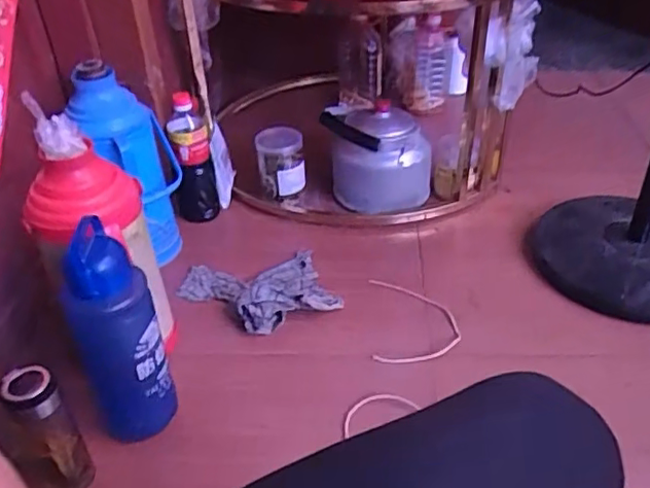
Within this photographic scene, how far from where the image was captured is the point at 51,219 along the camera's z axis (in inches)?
32.36

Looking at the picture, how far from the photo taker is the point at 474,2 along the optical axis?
3.316 ft

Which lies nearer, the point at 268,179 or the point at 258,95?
the point at 268,179

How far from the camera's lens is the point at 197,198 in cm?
121.2

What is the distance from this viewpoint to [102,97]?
1.012m

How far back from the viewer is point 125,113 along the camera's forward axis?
3.367ft

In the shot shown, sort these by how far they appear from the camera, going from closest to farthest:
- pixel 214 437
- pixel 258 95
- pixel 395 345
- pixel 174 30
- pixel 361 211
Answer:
pixel 214 437, pixel 395 345, pixel 174 30, pixel 361 211, pixel 258 95

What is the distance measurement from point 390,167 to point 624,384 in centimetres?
56.3

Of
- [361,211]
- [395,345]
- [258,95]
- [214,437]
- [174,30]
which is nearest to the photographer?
[214,437]

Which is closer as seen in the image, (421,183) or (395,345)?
(395,345)

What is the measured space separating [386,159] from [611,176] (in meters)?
0.504

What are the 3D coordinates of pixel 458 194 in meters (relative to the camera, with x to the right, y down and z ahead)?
(0.270, -0.101, 1.262)

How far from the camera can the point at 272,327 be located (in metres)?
1.038

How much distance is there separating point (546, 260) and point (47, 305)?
87.5cm

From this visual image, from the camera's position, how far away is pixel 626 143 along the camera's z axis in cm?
128.1

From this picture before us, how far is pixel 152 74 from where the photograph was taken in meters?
1.140

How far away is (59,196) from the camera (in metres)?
0.825

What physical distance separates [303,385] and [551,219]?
1.918ft

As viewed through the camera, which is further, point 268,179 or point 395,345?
point 268,179

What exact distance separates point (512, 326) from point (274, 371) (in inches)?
15.18

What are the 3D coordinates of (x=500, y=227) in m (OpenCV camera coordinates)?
(0.347, -0.034, 1.232)

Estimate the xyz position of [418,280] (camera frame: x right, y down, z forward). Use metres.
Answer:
(0.167, 0.066, 1.124)

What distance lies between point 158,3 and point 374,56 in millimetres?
585
